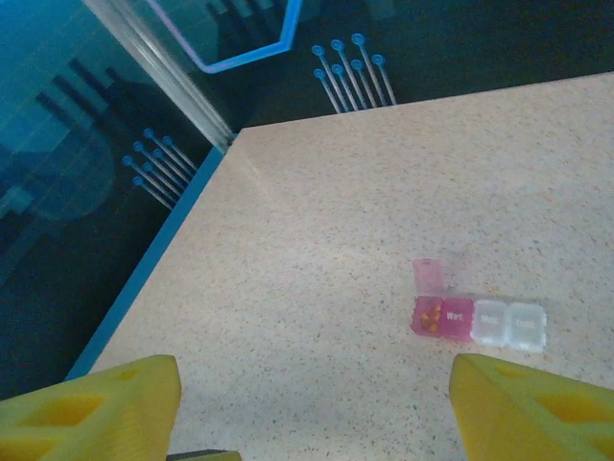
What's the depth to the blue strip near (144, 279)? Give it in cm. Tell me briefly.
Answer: Estimated at 71.0 centimetres.
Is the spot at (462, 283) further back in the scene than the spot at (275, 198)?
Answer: No.
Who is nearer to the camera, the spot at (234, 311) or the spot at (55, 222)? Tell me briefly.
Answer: The spot at (234, 311) is closest.
